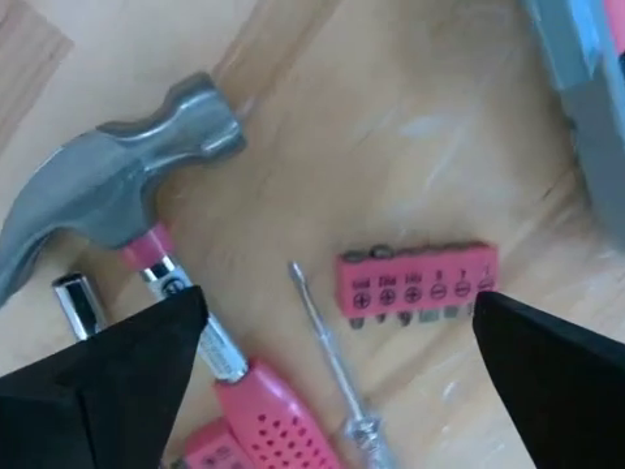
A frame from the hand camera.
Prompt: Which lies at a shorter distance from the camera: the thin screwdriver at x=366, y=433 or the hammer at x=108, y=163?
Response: The hammer.

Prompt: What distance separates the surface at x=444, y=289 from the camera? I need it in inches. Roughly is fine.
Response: 5 inches.

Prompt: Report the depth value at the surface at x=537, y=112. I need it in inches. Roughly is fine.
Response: 5 inches.

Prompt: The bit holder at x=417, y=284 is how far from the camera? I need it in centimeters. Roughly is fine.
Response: 13 centimeters.

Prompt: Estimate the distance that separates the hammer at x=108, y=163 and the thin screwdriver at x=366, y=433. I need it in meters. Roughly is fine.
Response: 0.12 meters.

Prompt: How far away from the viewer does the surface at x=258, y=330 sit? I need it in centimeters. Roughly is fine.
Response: 13 centimeters.

